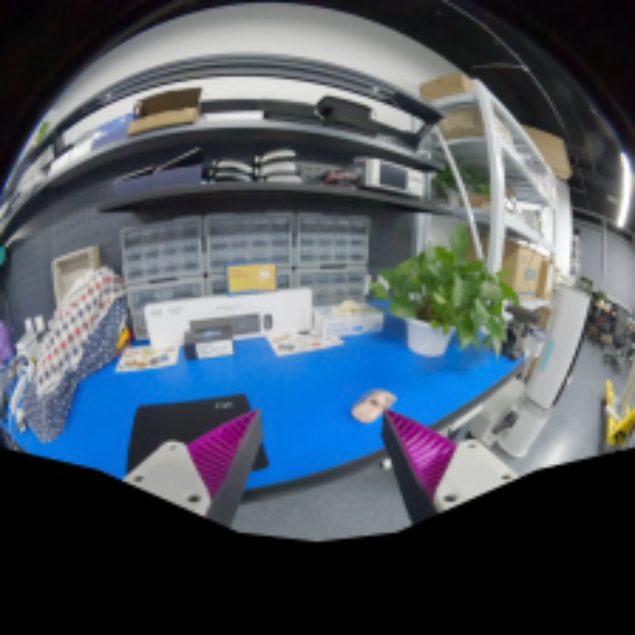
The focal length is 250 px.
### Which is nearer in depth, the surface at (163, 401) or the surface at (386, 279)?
That's the surface at (163, 401).

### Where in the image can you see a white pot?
(429, 338)

